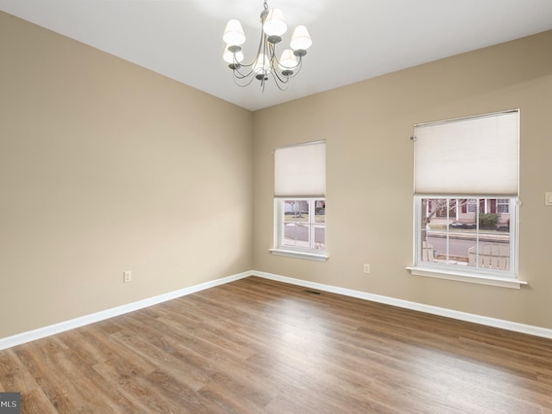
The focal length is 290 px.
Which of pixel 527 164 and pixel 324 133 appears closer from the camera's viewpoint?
pixel 527 164

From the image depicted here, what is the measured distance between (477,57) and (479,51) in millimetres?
58

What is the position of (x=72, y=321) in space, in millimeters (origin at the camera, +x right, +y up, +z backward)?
(-2061, -1154, -2797)

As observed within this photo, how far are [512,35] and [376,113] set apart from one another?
4.58 ft

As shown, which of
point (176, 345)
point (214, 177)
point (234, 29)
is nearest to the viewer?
point (234, 29)

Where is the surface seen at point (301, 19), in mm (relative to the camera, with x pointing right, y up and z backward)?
(227, 1685, -2580)

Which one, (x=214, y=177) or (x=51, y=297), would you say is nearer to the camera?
(x=51, y=297)

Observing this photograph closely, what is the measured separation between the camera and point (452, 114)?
10.6 ft

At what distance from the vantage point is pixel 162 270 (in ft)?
11.9

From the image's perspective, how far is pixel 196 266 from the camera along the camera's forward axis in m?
4.08

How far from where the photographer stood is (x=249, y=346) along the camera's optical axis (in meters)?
2.54

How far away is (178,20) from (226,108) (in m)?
1.96

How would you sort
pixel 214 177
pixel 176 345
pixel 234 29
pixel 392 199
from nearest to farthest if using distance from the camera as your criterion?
1. pixel 234 29
2. pixel 176 345
3. pixel 392 199
4. pixel 214 177

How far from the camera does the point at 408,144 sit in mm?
3499

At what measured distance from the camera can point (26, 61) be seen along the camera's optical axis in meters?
2.52

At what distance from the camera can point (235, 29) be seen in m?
1.99

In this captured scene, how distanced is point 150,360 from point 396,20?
3.62 meters

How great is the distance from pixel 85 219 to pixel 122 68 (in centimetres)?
176

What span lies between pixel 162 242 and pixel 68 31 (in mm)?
2425

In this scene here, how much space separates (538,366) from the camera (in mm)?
2306

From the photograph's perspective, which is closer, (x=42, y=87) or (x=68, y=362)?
(x=68, y=362)

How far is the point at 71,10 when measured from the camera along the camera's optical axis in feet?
7.86

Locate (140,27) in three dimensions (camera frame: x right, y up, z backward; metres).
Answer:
(-1.29, 1.70, -2.66)
